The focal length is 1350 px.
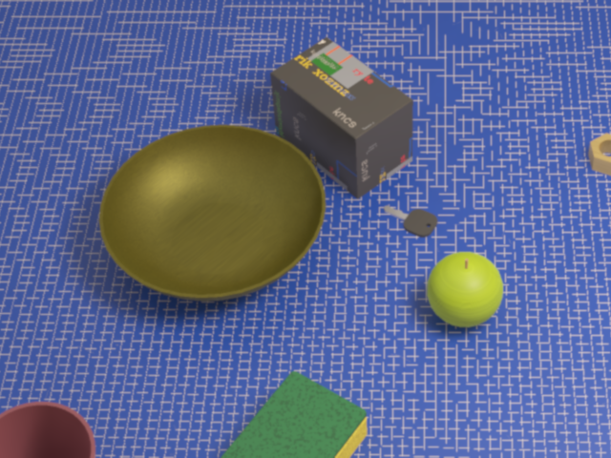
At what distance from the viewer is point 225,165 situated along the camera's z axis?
1203 mm

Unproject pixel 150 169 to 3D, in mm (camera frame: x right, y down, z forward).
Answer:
(-137, -53, 1189)

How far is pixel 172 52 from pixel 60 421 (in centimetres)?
46.6

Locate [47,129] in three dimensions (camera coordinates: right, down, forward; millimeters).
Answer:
(-243, -94, 1268)

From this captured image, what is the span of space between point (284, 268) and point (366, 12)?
0.349 meters

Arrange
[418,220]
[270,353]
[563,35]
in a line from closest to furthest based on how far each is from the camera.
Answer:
[270,353]
[418,220]
[563,35]

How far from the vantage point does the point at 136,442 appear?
1046 millimetres

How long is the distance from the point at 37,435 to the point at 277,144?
0.340 metres

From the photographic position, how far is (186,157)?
1.201 metres

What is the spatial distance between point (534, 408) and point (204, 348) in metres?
0.268

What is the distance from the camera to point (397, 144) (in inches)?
46.59

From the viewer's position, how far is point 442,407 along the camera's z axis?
105.1 centimetres

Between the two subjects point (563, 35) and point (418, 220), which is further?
point (563, 35)

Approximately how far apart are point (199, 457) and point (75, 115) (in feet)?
1.304

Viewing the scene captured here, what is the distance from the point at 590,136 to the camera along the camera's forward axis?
1.226m

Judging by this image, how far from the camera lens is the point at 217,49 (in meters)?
1.327

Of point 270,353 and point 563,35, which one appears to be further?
point 563,35

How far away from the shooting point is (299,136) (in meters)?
1.214

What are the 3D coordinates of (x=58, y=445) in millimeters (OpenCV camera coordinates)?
(-185, 162, 1008)

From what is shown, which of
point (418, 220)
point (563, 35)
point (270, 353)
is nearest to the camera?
point (270, 353)

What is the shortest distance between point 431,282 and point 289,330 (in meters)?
0.123

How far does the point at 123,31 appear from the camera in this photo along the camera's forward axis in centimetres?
135.0
